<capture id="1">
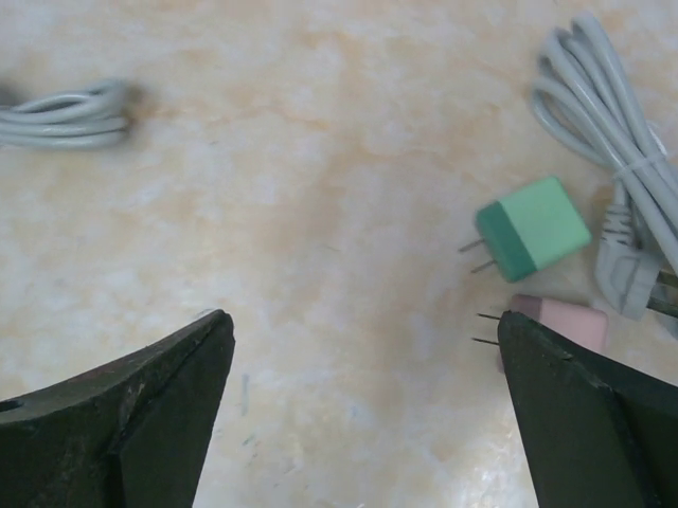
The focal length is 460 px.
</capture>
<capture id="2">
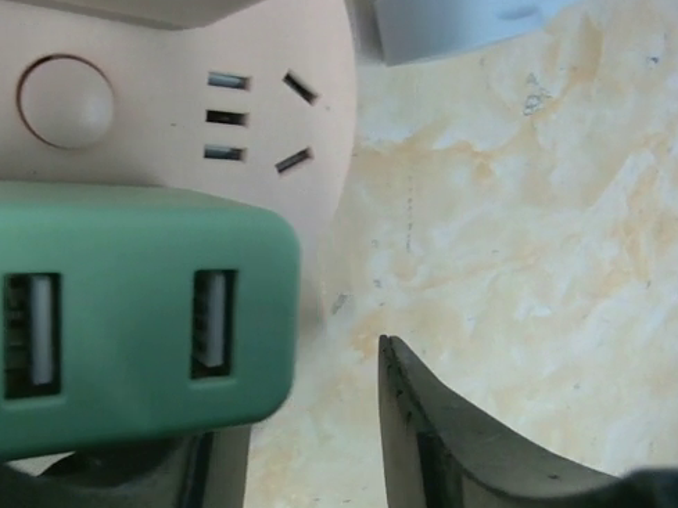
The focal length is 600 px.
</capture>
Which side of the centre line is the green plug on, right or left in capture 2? left
